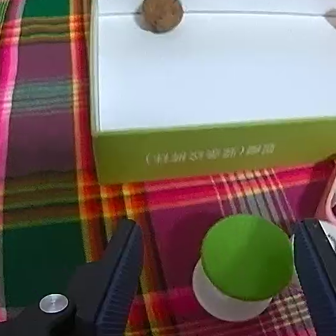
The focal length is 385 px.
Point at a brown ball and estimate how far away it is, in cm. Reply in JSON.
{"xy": [162, 10], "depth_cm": 23.7}
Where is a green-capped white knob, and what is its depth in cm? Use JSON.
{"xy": [247, 261], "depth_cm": 12.5}
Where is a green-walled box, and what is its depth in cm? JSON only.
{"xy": [280, 143], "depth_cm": 17.3}
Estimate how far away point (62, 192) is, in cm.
16.3
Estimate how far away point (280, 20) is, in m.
0.29
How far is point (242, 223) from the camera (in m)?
0.14
